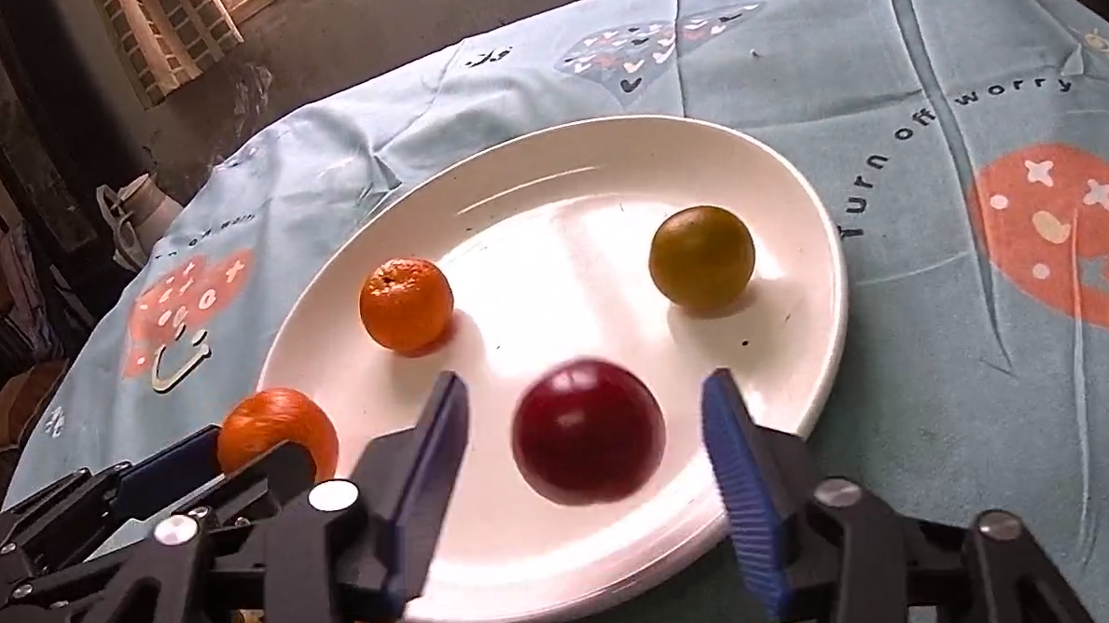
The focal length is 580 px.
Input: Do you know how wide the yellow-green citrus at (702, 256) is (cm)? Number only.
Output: 3.9
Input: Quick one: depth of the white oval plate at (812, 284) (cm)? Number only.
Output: 18.8
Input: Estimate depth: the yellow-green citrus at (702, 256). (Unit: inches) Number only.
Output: 7.9
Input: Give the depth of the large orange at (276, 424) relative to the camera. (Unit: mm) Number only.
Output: 154
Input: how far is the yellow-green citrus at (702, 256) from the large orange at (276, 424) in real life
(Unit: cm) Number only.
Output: 15.5
